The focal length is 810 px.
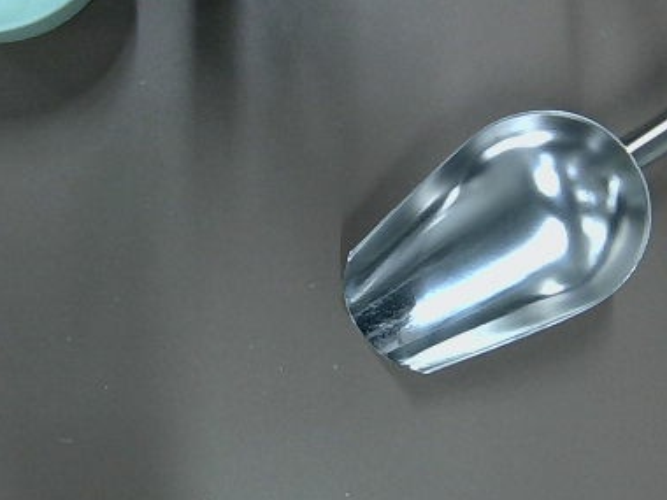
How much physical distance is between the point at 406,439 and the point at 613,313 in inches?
4.83

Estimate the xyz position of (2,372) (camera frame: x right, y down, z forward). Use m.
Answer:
(-0.163, 0.060, 0.388)

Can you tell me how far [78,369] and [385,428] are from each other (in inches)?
6.09

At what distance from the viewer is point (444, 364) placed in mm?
390

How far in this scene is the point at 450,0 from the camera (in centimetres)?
42.9

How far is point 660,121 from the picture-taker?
387 mm

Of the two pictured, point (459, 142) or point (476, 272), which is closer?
point (476, 272)

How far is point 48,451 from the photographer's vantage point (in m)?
0.386

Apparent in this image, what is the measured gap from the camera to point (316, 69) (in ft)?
1.376

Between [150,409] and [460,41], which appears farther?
[460,41]

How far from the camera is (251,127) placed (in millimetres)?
413

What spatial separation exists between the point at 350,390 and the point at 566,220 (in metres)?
0.132

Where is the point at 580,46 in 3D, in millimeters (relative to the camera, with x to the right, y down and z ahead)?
(127, -105, 433)

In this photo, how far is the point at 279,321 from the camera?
1.323 ft

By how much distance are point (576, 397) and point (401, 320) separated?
99mm

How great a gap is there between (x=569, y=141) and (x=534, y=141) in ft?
0.053

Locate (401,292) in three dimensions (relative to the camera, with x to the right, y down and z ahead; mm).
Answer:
(32, 20, 393)

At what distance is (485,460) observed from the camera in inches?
15.93

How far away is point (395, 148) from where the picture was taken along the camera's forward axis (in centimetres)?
41.8

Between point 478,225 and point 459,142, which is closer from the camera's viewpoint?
point 478,225

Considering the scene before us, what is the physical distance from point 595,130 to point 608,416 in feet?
0.465
